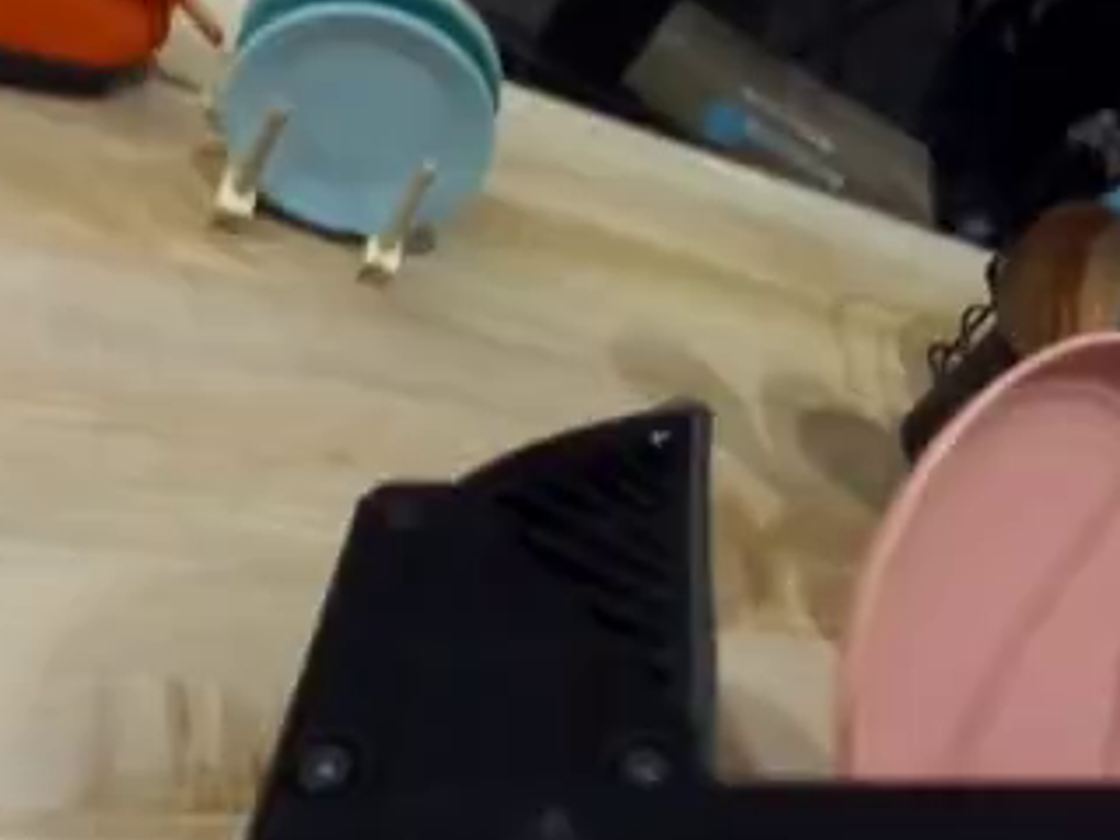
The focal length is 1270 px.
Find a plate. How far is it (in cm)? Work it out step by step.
Position in the image: (376, 89)
Edges: (222, 119), (491, 119)
Apparent size = 491 - 222 = 269 px
Physical size ≈ 11.3 cm
Distance from the camera = focal length * physical size / apparent size = 1270 * 11.3 / 269 = 53.3 cm
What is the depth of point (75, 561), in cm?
45.5
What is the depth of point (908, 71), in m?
2.79
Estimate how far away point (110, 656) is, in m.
0.44
